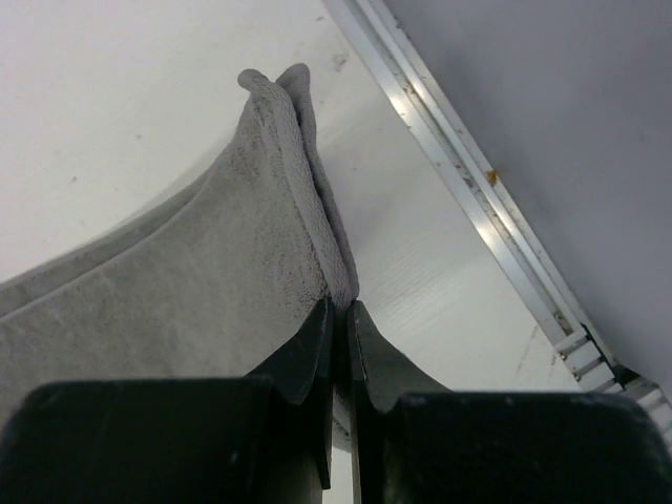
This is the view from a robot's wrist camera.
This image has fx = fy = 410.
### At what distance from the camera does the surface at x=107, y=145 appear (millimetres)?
389

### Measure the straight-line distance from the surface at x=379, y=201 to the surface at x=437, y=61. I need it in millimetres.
134

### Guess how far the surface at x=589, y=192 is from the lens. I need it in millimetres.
287

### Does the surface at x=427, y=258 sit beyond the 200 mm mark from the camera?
Yes

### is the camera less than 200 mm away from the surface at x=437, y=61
No

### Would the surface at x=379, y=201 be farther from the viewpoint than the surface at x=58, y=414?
Yes

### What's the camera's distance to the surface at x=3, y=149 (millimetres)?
388

